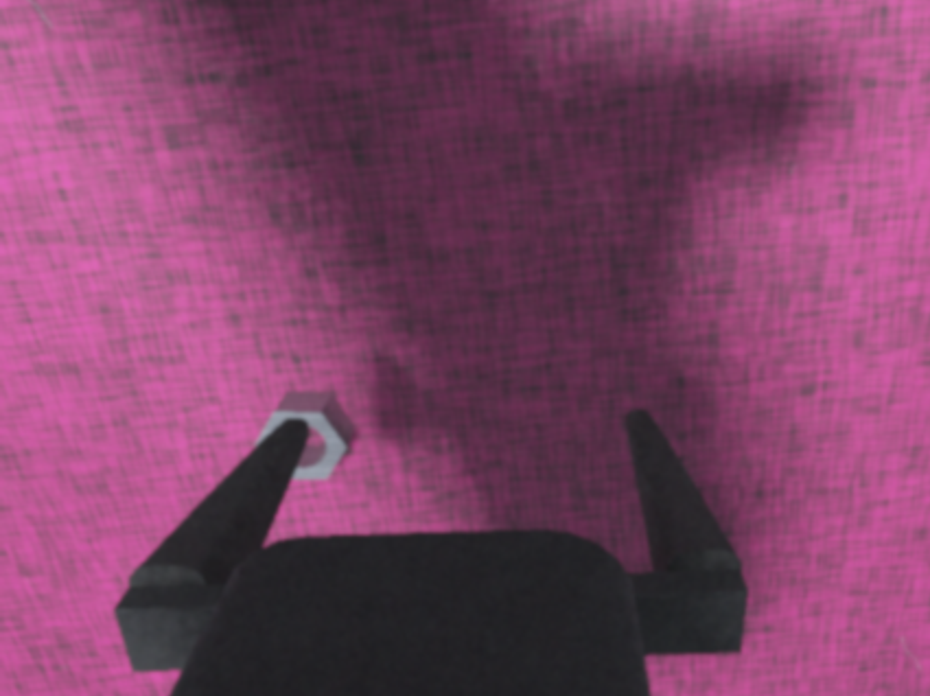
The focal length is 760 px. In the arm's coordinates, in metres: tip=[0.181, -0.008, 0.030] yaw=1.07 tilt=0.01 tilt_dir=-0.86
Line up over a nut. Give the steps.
Nut: pixel (320, 416)
Going straight down, the gripper lands at: (484, 317)
Error right in the image ~ -0.054 m
Error up in the image ~ -0.027 m
Image right, in the arm's axes = (cos(yaw), sin(yaw)) = (cos(1.07), sin(1.07)) = (0.480, 0.877)
Image up, in the arm's axes = (-sin(yaw), cos(yaw)) = (-0.877, 0.480)
Move = error right * image right + error up * image up = -0.054 * (0.480, 0.877) + (-0.027) * (-0.877, 0.480) = (-0.002, -0.060) m
New position = tip + move = (0.181, -0.008) + (-0.002, -0.060) = (0.179, -0.068) m
Length of the move = sqrt((-0.002)**2 + (-0.060)**2) = 0.060 m
Lined up already (within 0.02 m)? 0.060 >= 0.02, so no
